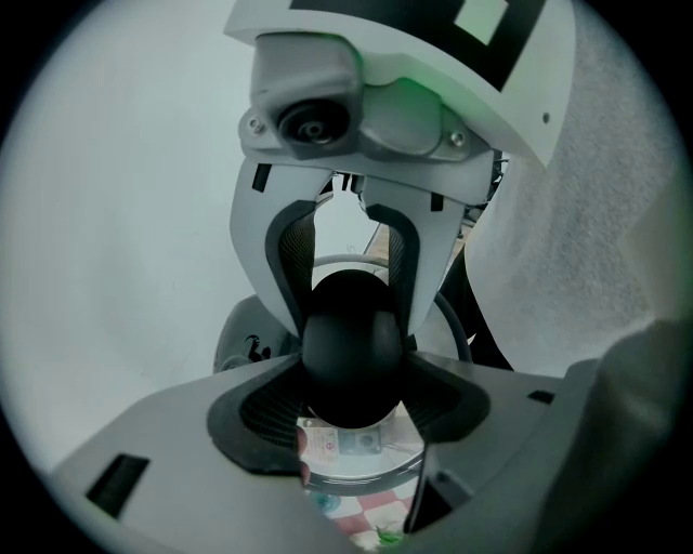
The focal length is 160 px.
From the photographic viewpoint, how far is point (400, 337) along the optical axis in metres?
0.089

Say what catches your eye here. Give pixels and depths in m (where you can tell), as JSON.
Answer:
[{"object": "black knob", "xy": [350, 351], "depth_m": 0.079}, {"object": "steel lid", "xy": [363, 451]}]

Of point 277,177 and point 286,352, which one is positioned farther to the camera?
point 286,352

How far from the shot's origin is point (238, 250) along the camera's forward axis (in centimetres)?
8.6

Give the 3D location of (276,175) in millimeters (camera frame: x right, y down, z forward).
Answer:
(-33, -46, 66)

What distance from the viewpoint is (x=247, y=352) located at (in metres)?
0.090

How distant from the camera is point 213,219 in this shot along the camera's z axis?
0.332 m

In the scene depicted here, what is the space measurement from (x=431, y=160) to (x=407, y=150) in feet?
0.044

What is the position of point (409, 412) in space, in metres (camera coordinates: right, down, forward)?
(0.035, 0.077, 0.071)

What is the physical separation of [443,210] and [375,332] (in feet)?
0.239

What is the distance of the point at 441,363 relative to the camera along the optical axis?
0.063 meters

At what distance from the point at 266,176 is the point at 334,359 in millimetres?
98

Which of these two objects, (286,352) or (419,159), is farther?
(286,352)

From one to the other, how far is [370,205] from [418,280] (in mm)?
53

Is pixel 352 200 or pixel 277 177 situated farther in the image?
pixel 352 200

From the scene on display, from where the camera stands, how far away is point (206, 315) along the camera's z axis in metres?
0.365

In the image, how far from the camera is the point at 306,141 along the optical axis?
51 millimetres

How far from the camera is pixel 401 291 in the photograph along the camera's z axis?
0.336 ft
